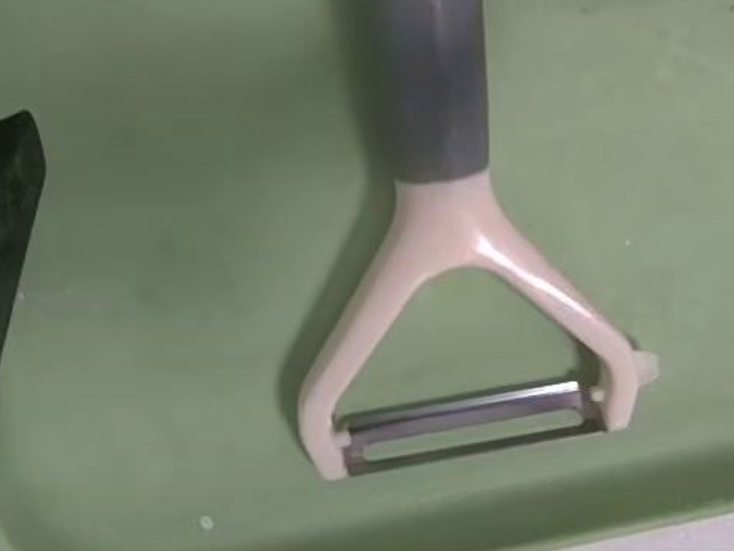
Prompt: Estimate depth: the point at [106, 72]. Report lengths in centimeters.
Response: The camera is 17.7 cm from the point at [106, 72].

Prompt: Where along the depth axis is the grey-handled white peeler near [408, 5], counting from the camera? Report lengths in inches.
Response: I'd estimate 6.4 in.

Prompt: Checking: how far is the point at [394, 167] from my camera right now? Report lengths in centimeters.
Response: 17.9 cm, roughly.

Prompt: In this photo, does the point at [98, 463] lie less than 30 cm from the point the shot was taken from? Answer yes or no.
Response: yes

